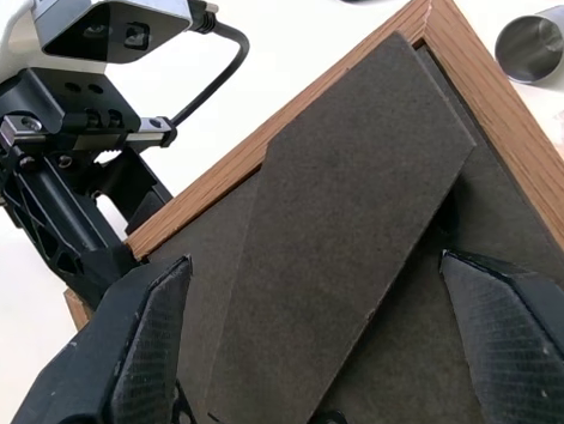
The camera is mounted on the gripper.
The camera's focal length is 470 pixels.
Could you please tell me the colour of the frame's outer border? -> Light brown
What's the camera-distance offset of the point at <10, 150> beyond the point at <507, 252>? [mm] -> Just about 60 mm.
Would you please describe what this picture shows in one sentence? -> Two dark gripper fingers are spread on either side of a raised dark panel on the back of a wooden frame, with part of another robot arm at the upper left and a metal cup at the upper right, on a white surface.
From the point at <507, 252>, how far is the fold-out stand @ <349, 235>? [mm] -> I'd say 35 mm.
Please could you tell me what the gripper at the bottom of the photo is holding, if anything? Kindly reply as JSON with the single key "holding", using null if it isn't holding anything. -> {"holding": null}
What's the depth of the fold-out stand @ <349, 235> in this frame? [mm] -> 113 mm from the camera.
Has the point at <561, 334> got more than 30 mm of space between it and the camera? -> yep
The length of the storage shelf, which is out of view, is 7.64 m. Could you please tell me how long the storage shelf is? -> 7.64 m
